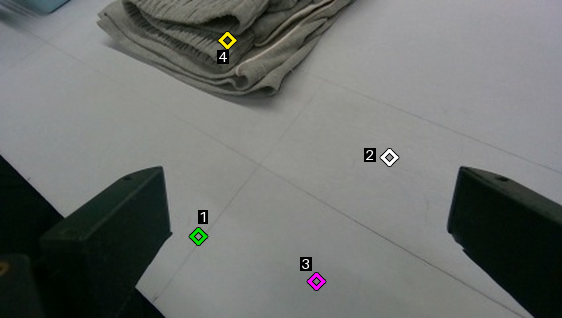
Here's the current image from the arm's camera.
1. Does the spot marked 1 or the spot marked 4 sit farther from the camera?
spot marked 4
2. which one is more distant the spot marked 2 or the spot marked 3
spot marked 2
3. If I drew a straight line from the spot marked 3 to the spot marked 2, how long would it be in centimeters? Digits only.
9.6
